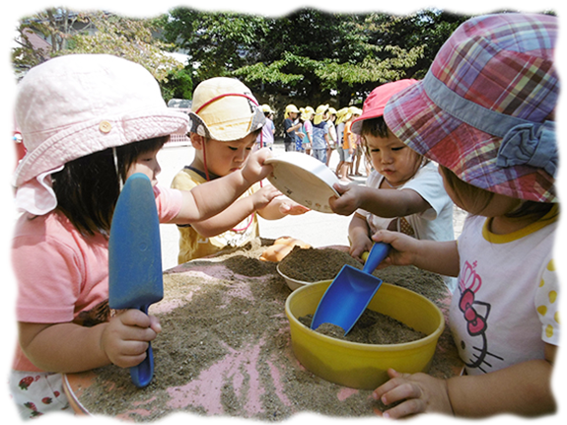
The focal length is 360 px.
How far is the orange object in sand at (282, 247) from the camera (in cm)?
137.0
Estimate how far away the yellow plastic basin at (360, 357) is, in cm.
63.7
